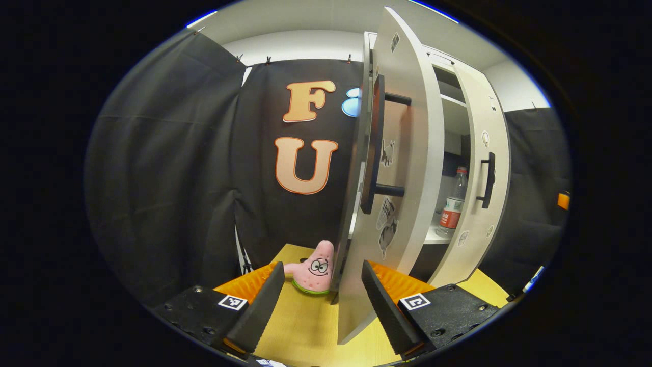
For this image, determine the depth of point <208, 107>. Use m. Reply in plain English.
Point <208, 107> is at a depth of 0.568 m.
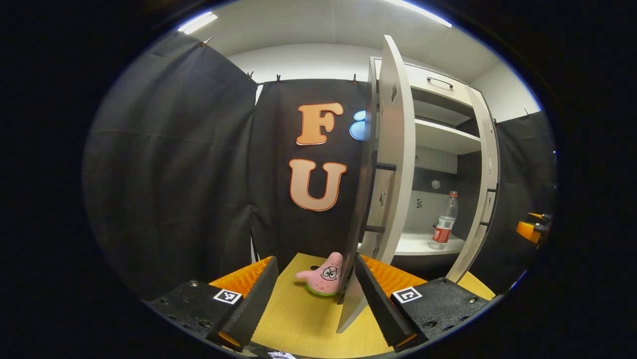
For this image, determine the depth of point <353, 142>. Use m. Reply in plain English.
Point <353, 142> is at a depth of 0.839 m.
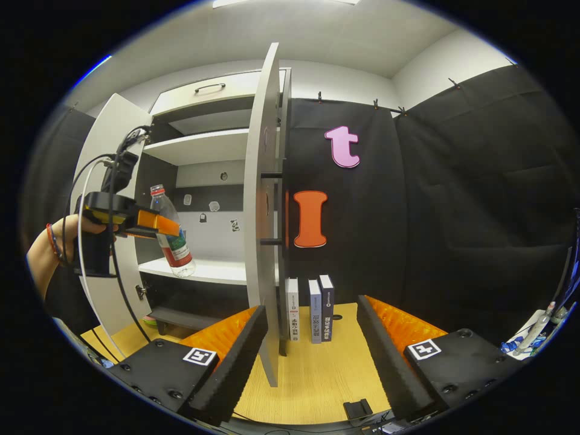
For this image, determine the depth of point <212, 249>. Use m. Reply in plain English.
Point <212, 249> is at a depth of 0.824 m.
